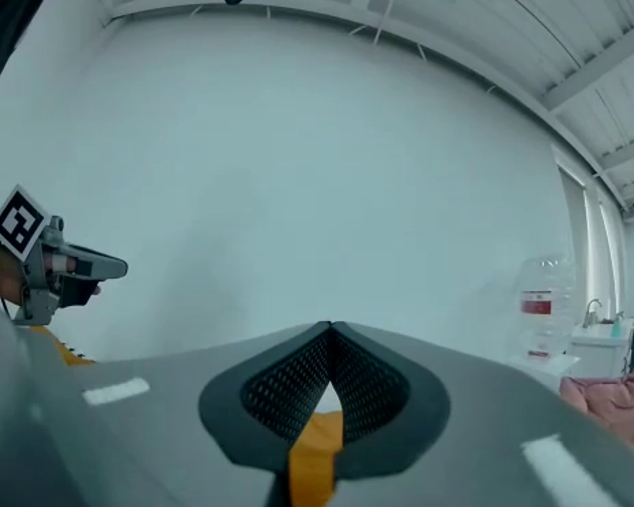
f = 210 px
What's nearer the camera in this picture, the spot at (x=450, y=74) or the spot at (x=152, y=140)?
The spot at (x=152, y=140) is closest.
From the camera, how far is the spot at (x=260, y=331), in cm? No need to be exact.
Close to 70 cm.
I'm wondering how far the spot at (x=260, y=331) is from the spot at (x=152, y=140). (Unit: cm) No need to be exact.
My estimate is 93 cm.
